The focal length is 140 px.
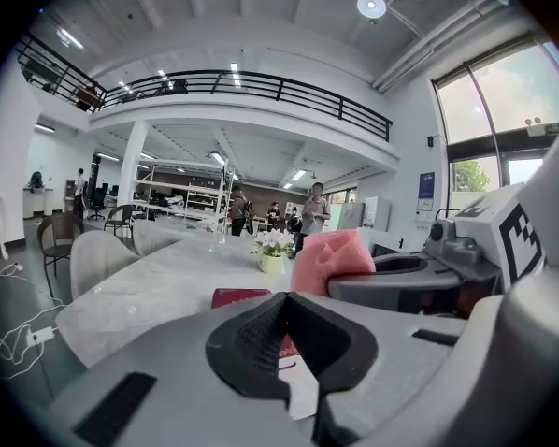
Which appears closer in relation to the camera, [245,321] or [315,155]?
[245,321]

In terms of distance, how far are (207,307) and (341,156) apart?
3.792 metres

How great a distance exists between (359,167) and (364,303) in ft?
14.012

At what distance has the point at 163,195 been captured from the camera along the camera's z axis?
2.197m

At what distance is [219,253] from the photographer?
0.732 meters

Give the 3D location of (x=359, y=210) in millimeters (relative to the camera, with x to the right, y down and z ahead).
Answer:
(1829, -291, 2968)

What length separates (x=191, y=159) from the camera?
14.674 ft

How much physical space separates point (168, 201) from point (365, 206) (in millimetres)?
3948

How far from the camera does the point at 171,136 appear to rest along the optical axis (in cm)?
297.6

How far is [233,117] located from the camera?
6.468 feet

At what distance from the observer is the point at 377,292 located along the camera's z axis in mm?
82

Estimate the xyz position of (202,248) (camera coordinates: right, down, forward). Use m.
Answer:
(-0.447, 0.143, 0.757)

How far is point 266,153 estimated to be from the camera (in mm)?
3741

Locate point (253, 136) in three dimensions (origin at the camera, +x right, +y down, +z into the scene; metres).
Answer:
(-0.601, -2.026, 2.947)

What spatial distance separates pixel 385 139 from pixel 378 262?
391.2 centimetres

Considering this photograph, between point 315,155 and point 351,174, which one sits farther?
point 351,174

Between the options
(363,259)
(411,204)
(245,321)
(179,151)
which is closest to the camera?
(245,321)

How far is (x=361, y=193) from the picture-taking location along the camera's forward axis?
3574 mm

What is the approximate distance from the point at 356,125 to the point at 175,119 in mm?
3600

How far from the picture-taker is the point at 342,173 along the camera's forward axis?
13.327 feet

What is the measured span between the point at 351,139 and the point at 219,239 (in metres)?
2.768

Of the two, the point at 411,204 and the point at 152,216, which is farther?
the point at 152,216

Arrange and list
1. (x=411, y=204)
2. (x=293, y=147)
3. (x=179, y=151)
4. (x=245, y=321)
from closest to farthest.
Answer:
1. (x=245, y=321)
2. (x=411, y=204)
3. (x=293, y=147)
4. (x=179, y=151)
